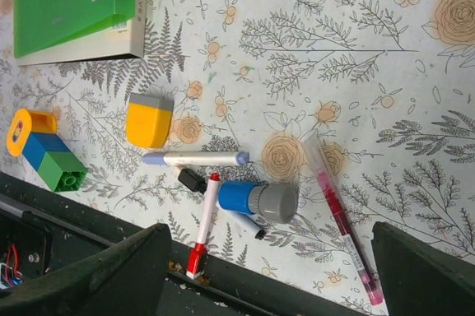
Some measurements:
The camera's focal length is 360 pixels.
Prompt: fingertips to the right of the yellow eraser at [149, 115]? (yes/no)
Response: Yes.

Prompt: which direction does the floral cloth at [449, 82] need to be dragged to reach the yellow eraser at [149, 115], right or left?
Response: Left.

